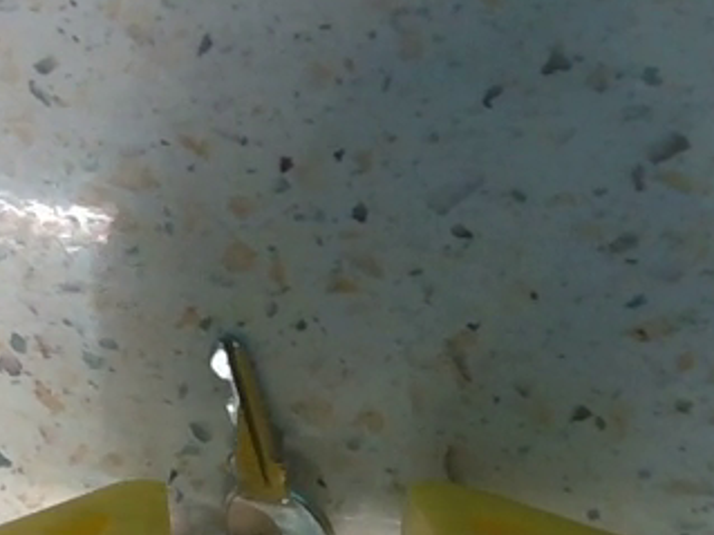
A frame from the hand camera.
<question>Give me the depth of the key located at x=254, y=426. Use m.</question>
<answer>~0.09 metres</answer>
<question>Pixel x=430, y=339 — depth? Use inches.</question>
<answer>~3 inches</answer>
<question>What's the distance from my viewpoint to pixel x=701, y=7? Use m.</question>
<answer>~0.07 metres</answer>
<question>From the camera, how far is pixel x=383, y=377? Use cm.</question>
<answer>~9 centimetres</answer>
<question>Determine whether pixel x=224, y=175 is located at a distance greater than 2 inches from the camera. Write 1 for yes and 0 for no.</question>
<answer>1</answer>
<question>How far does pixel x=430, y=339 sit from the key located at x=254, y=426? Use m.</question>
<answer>~0.02 metres</answer>
